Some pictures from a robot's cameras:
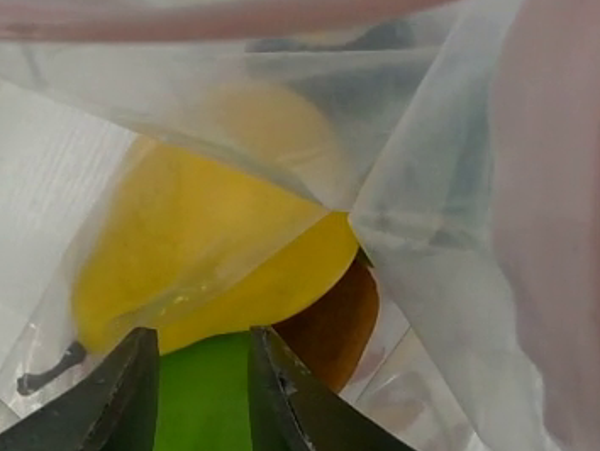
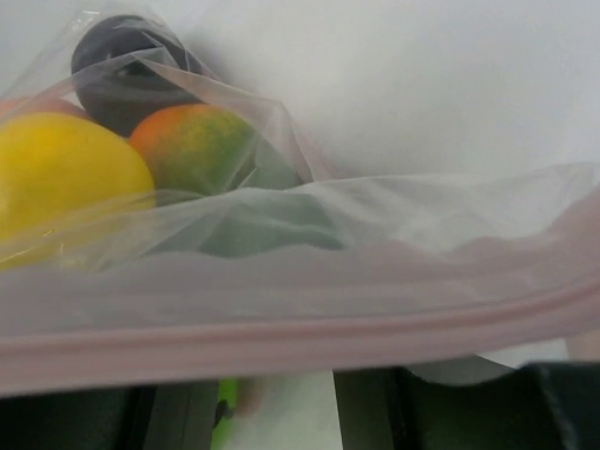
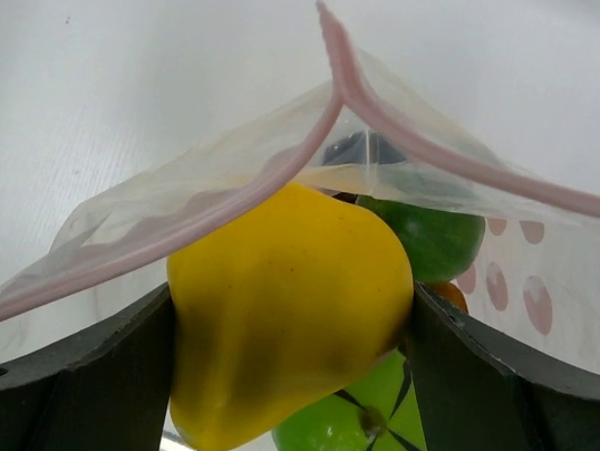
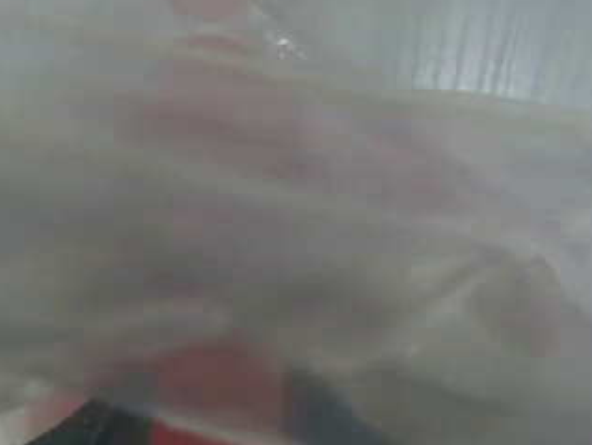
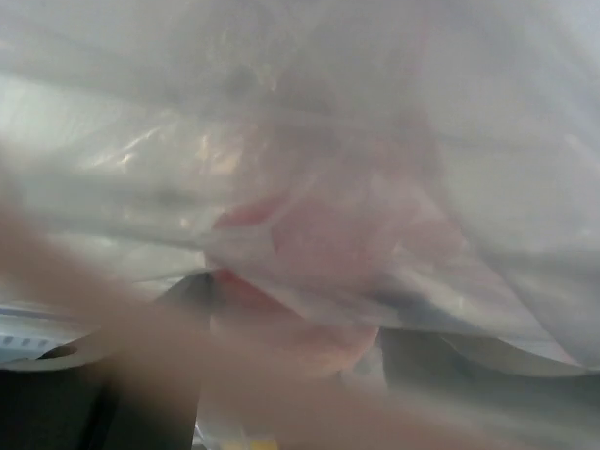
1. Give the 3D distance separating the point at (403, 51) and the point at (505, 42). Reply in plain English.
The segment joining the point at (403, 51) and the point at (505, 42) has a length of 1.6 inches.
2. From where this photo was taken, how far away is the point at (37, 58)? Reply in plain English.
The point at (37, 58) has a depth from the camera of 5.0 inches.
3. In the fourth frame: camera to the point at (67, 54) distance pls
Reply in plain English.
The picture puts the point at (67, 54) at a depth of 8.6 inches.
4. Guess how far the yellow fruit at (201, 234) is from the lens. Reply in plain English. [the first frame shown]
From the lens, the yellow fruit at (201, 234) is about 8.0 inches away.
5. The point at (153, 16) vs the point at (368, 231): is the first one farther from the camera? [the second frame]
yes
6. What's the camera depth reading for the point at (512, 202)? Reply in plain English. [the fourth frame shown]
The range from the camera to the point at (512, 202) is 9.2 inches.
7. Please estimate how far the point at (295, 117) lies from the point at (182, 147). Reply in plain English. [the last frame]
The point at (182, 147) lies at a distance from the point at (295, 117) of about 2.0 inches.
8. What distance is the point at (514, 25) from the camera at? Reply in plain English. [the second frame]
Along the camera's viewing axis, the point at (514, 25) is 7.9 inches out.
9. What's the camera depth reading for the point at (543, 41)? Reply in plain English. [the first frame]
The distance between the camera and the point at (543, 41) comes out to 11.8 inches.
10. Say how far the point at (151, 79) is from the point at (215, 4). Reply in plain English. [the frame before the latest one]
The direct distance between the point at (151, 79) and the point at (215, 4) works out to 1.2 inches.
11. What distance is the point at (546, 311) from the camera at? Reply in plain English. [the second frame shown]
Relative to the camera, the point at (546, 311) sits at a depth of 6.4 inches.
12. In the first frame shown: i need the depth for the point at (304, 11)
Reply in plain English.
From the lens, the point at (304, 11) is about 12.2 inches away.
